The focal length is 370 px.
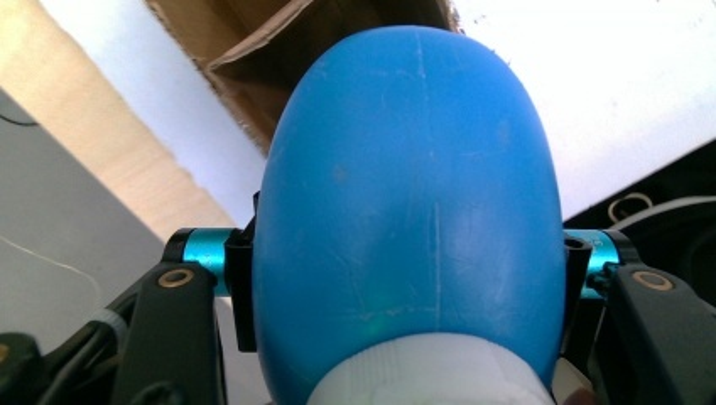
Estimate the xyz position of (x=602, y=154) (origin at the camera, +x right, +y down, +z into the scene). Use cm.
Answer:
(23.5, -4.7, 35.1)

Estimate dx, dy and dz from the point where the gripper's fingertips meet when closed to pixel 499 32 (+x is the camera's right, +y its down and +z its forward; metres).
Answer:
(0.106, -0.142, 0.189)

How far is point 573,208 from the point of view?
1.224ft

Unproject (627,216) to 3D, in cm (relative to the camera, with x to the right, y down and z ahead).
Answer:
(35.6, 1.9, 48.1)

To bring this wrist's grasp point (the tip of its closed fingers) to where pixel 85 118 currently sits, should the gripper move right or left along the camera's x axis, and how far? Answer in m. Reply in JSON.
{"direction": "left", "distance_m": 0.243}

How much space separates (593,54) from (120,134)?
41.4 centimetres

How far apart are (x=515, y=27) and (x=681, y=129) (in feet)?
0.641

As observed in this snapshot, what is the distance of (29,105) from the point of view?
0.303m

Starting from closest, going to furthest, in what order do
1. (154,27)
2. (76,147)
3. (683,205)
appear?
1. (154,27)
2. (76,147)
3. (683,205)

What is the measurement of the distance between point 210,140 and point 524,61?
281mm

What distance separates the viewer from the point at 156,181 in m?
0.337

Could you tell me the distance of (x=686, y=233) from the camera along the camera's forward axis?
0.438 m

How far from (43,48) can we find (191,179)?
147 millimetres

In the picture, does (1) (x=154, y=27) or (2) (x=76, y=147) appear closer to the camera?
(1) (x=154, y=27)

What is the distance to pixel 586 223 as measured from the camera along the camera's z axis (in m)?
0.489

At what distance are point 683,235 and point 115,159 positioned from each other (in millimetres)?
625

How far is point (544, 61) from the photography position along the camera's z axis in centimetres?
31.2

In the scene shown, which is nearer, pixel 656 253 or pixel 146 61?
pixel 146 61

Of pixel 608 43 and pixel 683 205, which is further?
pixel 683 205

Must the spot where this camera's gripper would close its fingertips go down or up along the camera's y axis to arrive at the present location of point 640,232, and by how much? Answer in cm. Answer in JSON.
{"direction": "down", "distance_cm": 3.5}

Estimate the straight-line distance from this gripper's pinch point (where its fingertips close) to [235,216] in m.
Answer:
0.275

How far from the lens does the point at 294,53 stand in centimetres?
29.6

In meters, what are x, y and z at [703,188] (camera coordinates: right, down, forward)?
(0.433, -0.018, 0.457)

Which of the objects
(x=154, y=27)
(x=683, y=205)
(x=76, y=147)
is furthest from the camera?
(x=683, y=205)

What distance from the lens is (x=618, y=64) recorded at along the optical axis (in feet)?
1.037

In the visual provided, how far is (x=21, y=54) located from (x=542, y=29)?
1.377 ft

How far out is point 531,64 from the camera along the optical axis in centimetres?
31.2
